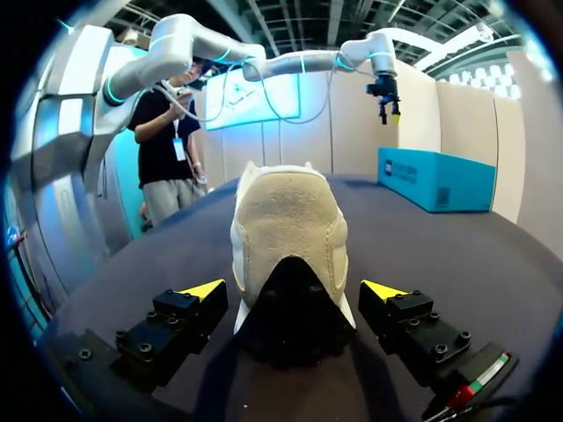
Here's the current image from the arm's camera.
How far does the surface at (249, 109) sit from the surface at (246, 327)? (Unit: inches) ~73.6 in
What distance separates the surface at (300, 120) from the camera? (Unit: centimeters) ~180.2 cm
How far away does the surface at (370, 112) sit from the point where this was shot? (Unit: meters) ~1.510 m
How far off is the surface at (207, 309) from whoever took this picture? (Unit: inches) ~3.3 in
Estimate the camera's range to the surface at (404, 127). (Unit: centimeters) ~134.0 cm
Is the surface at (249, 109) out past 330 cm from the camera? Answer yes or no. no
